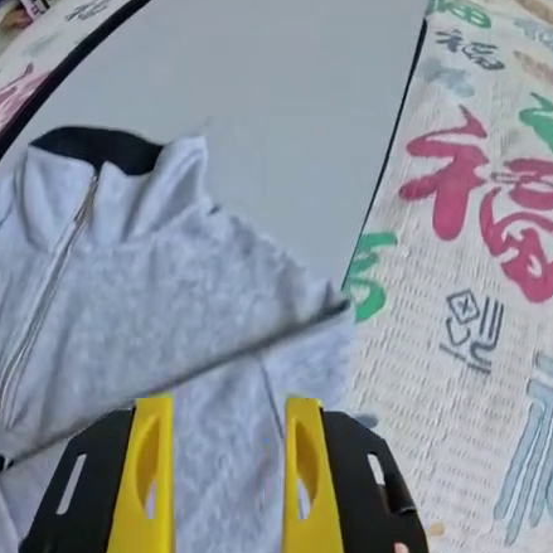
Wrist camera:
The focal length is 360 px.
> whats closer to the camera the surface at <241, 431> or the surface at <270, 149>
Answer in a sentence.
In the comparison between the surface at <241, 431> and the surface at <270, 149>, the closer to the camera is the surface at <241, 431>.
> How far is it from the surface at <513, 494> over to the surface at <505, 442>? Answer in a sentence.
A string stretched from the surface at <513, 494> to the surface at <505, 442> would measure 46 millimetres.
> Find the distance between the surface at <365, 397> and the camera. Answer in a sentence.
The camera's distance to the surface at <365, 397> comes out to 266 millimetres.
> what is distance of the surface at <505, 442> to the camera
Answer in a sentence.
The depth of the surface at <505, 442> is 249 millimetres.
